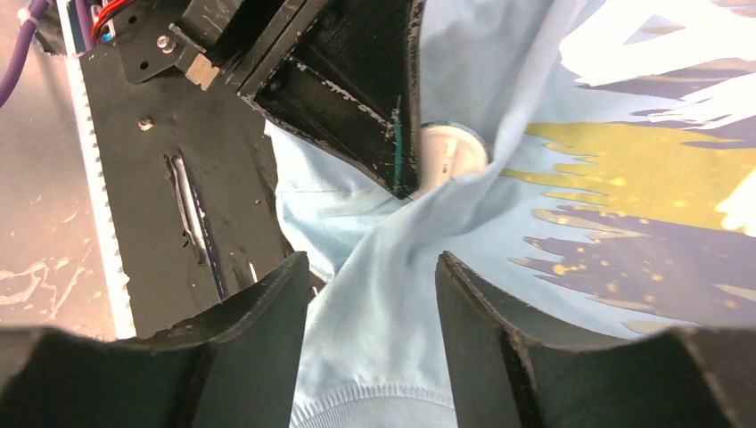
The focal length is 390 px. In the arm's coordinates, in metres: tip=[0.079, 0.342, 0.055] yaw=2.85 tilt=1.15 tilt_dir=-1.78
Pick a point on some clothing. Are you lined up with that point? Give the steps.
Clothing: pixel (596, 222)
Spot straight below the gripper: (384, 267)
Gap right in the image: about 0.097 m
Gap up in the image: about 0.020 m
Image right, in the arm's axes = (cos(yaw), sin(yaw)) = (cos(2.85), sin(2.85)) = (-0.958, 0.287)
Image up, in the arm's axes = (-sin(yaw), cos(yaw)) = (-0.287, -0.958)
Move = gap right * image right + gap up * image up = 0.097 * (-0.958, 0.287) + 0.020 * (-0.287, -0.958) = (-0.099, 0.009) m
Goal = tip + move = (0.079, 0.342) + (-0.099, 0.009) = (-0.020, 0.351) m
Length of the move = sqrt((-0.099)^2 + 0.009^2) = 0.099 m
Lined up (within 0.02 m)? 0.099 >= 0.02, so no
